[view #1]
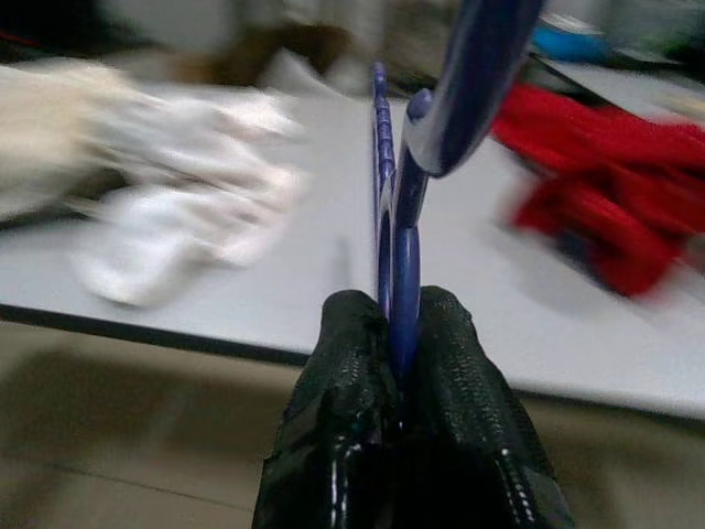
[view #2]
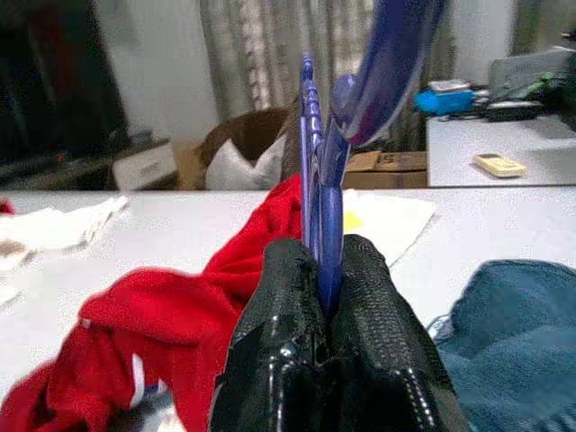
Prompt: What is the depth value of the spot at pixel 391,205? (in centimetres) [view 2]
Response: 57.6

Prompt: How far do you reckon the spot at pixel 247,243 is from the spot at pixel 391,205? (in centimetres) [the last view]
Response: 28.2

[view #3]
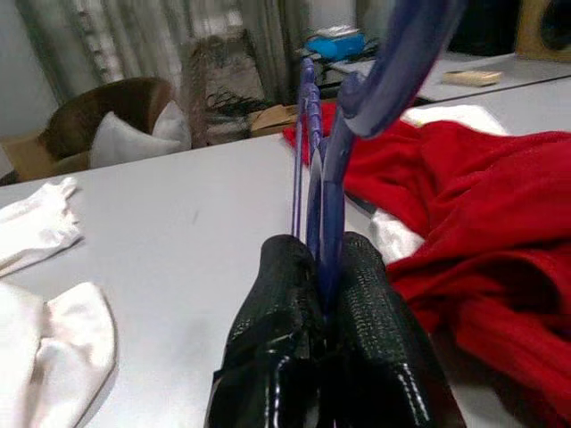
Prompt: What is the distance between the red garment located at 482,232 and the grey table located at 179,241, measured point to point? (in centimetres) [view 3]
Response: 29.5

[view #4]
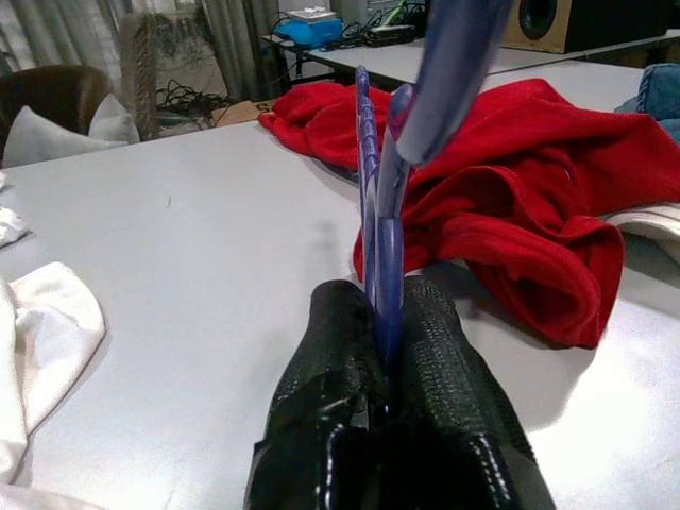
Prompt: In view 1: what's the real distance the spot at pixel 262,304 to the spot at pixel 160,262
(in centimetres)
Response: 9.0

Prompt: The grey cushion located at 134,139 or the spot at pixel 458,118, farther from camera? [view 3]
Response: grey cushion located at 134,139

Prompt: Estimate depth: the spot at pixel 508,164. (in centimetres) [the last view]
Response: 24.0

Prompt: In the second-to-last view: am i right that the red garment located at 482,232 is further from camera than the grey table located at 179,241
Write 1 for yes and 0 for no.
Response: 0

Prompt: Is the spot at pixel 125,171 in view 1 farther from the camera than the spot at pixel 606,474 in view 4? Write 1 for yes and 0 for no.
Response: 1

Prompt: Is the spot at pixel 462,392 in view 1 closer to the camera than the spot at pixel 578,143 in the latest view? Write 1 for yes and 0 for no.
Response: 1

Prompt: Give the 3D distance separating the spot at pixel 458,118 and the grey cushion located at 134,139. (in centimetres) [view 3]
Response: 106.6

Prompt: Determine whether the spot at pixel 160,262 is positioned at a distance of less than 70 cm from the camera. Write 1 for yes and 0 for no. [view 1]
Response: 1

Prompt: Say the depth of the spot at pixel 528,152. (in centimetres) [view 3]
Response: 19.3

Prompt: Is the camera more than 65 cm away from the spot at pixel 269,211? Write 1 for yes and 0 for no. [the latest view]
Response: 0

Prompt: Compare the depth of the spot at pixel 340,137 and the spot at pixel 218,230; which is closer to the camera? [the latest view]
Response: spot at pixel 218,230

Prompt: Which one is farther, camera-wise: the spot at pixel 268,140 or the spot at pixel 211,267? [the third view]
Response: spot at pixel 268,140

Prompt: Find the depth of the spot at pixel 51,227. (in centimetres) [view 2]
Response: 71.6

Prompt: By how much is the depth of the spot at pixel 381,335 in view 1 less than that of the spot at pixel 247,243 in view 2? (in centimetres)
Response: 31.7

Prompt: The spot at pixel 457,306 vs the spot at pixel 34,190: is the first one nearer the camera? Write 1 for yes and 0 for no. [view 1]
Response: 1

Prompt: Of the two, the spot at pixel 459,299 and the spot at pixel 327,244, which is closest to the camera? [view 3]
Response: spot at pixel 327,244

